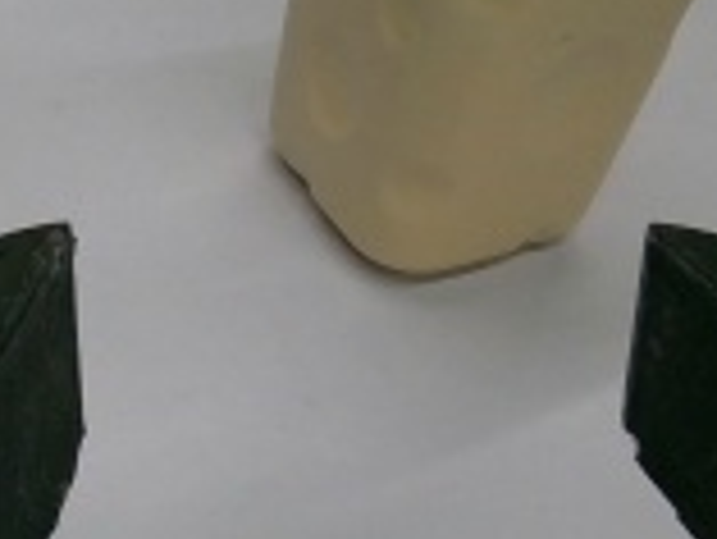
Prompt: Could you tell me how far apart the spot at <235, 79> and the spot at <253, 34> really are? (in centimeters) Leave out the unit.
Response: 3.2

Prompt: Taking depth into account, what's the distance between the spot at <541, 15> and the spot at <490, 171>? (in centimeters) Leave out the unit.
Response: 4.5

Prompt: Work out how far the spot at <358, 66> is from the camera's viewpoint. (in centimeters) Leave out the unit.
Response: 25.5

